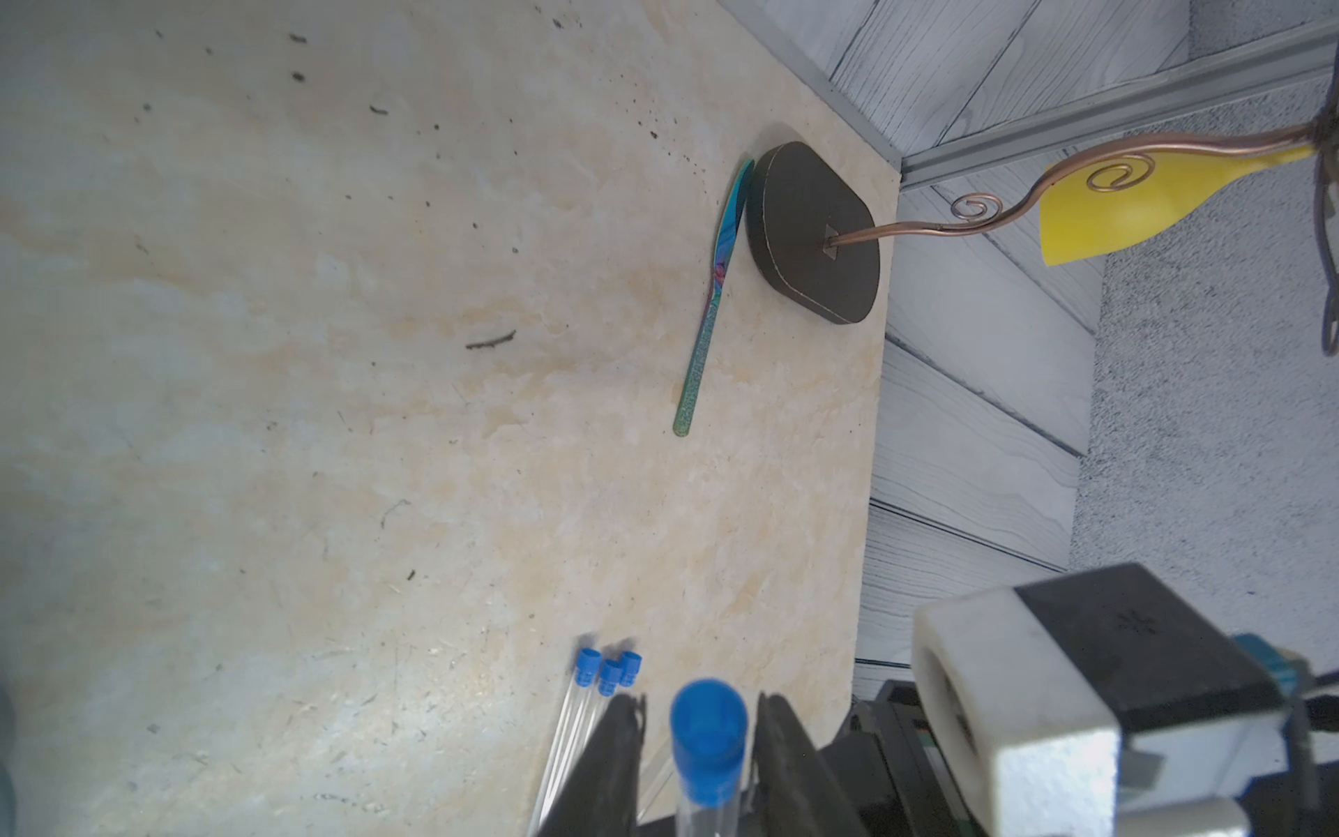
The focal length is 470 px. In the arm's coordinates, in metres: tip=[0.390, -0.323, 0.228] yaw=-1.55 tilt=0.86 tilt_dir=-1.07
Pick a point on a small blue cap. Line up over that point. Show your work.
Small blue cap: at (588, 660)
Going straight down, the gripper lands at: (395, 518)
Gap right in the image: about 0.108 m
Gap up in the image: about -0.113 m
Image right, in the arm's axes = (cos(yaw), sin(yaw)) = (cos(-1.55), sin(-1.55)) = (0.021, -1.000)
Image up, in the arm's axes = (-sin(yaw), cos(yaw)) = (1.000, 0.021)
Move = gap right * image right + gap up * image up = 0.108 * (0.021, -1.000) + (-0.113) * (1.000, 0.021) = (-0.111, -0.110) m
Target = tip + move = (0.390, -0.323) + (-0.111, -0.110) = (0.279, -0.433) m
Distance to move = sqrt((-0.111)^2 + (-0.110)^2) = 0.156 m
Already lined up (within 0.02 m)? 0.156 >= 0.02, so no
